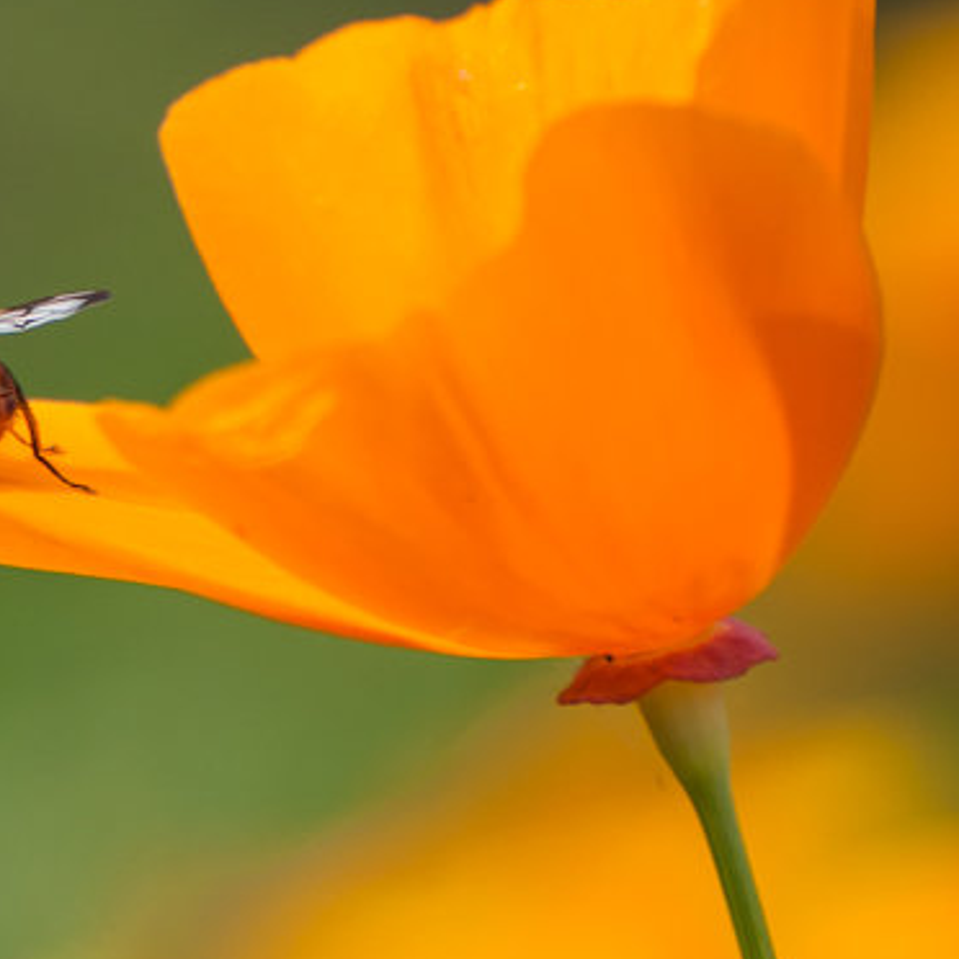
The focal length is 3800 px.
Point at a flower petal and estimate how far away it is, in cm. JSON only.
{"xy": [568, 406], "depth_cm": 14.1}
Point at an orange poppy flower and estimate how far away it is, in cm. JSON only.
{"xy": [496, 313], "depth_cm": 14.1}
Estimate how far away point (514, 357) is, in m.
0.141
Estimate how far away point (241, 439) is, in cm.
13.9
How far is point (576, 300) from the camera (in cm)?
14.0
